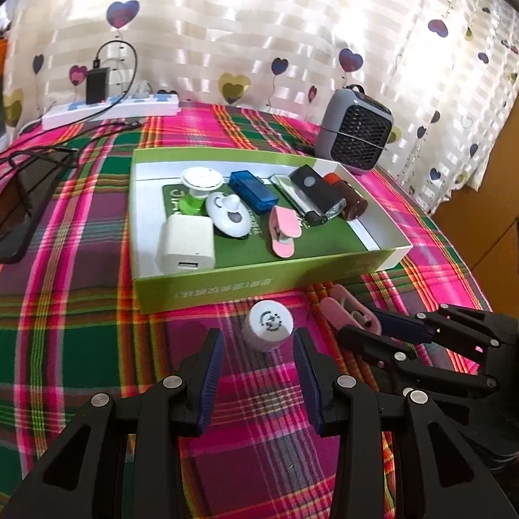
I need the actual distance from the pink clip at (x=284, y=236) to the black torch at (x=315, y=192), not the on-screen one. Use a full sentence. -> The vector from the pink clip at (x=284, y=236) to the black torch at (x=315, y=192) has a length of 9.0 cm.
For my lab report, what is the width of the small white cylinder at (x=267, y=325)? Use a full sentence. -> In reality, the small white cylinder at (x=267, y=325) is 3.1 cm wide.
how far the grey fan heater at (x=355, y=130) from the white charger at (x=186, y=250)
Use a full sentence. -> distance from the grey fan heater at (x=355, y=130) to the white charger at (x=186, y=250) is roughly 30.6 cm
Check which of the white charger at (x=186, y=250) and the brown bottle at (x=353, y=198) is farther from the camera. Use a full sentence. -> Checking the white charger at (x=186, y=250) against the brown bottle at (x=353, y=198), the farther from the camera turns out to be the brown bottle.
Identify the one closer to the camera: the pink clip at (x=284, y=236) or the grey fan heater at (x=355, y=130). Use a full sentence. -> From the camera's viewpoint, the closer of the pink clip at (x=284, y=236) and the grey fan heater at (x=355, y=130) is the pink clip.
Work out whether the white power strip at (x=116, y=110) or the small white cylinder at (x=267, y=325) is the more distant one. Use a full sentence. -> Seen from the camera, of the white power strip at (x=116, y=110) and the small white cylinder at (x=267, y=325) the further one is the white power strip.
